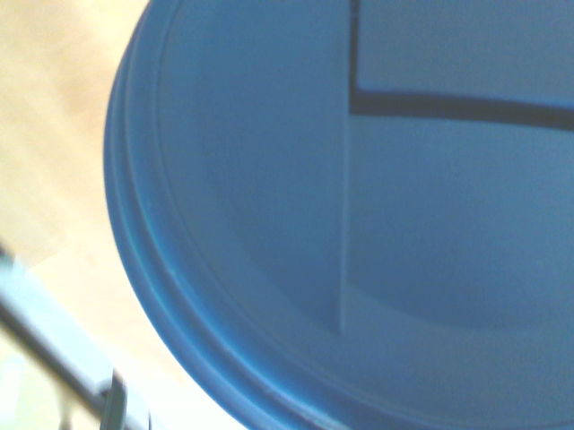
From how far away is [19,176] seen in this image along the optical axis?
0.404m

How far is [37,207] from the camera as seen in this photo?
417 mm

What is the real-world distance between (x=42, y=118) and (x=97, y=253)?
0.114 m

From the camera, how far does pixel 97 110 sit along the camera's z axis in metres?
0.392

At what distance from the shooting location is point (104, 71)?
382 millimetres

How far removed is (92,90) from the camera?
0.387m

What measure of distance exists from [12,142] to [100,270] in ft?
0.394

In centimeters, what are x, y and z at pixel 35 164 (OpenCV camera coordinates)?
(-18.5, -3.4, 40.2)

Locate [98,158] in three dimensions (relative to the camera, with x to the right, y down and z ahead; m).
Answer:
(-0.141, -0.039, 0.406)

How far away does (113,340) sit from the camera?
48.0 cm

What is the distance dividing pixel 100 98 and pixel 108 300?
0.564 ft

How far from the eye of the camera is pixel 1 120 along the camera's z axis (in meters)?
0.384

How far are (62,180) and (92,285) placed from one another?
0.095m

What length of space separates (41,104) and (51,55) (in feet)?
0.115

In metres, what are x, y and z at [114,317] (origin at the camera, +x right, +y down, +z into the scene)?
(-0.148, 0.092, 0.467)

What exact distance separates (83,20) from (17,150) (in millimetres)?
106

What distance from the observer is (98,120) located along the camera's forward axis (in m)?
0.395

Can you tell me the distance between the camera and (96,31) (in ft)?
1.213
